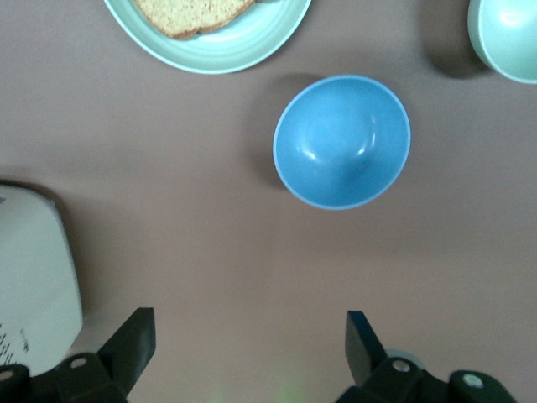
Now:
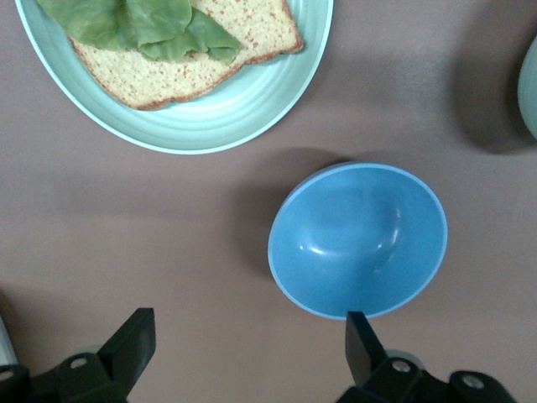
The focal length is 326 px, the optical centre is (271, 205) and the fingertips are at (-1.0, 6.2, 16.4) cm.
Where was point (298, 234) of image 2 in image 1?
[296, 137]
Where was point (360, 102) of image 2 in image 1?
[345, 34]
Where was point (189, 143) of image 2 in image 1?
[211, 65]
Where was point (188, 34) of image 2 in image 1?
out of view
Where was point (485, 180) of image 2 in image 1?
[446, 101]
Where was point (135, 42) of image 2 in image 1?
out of view
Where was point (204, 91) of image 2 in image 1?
[224, 22]
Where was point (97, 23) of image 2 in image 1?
out of view
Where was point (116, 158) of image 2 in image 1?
[154, 79]
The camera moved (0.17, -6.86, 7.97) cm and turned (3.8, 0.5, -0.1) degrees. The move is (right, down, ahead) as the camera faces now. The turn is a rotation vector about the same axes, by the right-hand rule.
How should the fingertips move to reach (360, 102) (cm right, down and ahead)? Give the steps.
Match in image 1: (345, 34)
Lens distortion: small
With the camera's turn undone = (345, 34) rotated by (-3.8, -0.5, 0.1) degrees = (340, 61)
Shift in y = 61 - 102 = -41 px
Pixels from centre = 61 - 205 = -144 px
Depth = (focal length * move down - pixels from centre * move ahead) / shift = (326 * (-6.86) - (-144) * 7.97) / (-41) = (-2236.36 - (-1147.68)) / (-41) = -1088.68 / (-41) = 26.6 cm
Right of the camera = (x - centre x) * depth / focal length = (360 - 271) * 26.6 / 326 = 7.3 cm
Down from the camera = (y - centre y) * depth / focal length = (102 - 205) * 26.6 / 326 = -8.4 cm
From the fingertips = (right, down, depth) - fingertips = (7.3, -8.4, 26.6) - (-1.0, 6.2, 16.4) = (8.3, -14.6, 10.2) cm
Between the fingers? no
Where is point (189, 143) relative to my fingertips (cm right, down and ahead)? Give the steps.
Match in image 1: (211, 65)
Lens distortion: small
With the camera's turn undone = (211, 65) rotated by (-3.8, -0.5, 0.1) degrees = (210, 90)
Shift in y = 90 - 143 = -53 px
Pixels from centre = 90 - 205 = -115 px
Depth = (focal length * move down - pixels from centre * move ahead) / shift = (326 * (-6.86) - (-115) * 7.97) / (-53) = (-2236.36 - (-916.55)) / (-53) = -1319.81 / (-53) = 24.9 cm
Right of the camera = (x - centre x) * depth / focal length = (189 - 271) * 24.9 / 326 = -6.3 cm
Down from the camera = (y - centre y) * depth / focal length = (143 - 205) * 24.9 / 326 = -4.7 cm
From the fingertips = (right, down, depth) - fingertips = (-6.3, -4.7, 24.9) - (-1.0, 6.2, 16.4) = (-5.3, -10.9, 8.5) cm
Between the fingers? no
